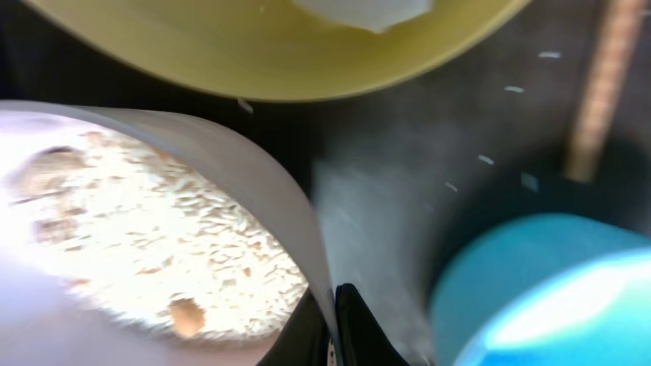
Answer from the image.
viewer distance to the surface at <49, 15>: 4.0 inches
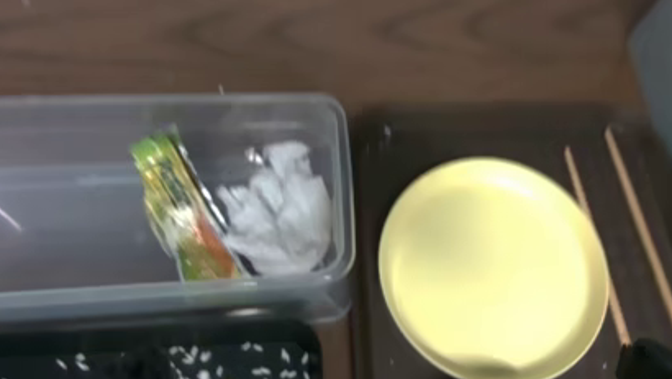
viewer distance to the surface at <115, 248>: 16.8 inches
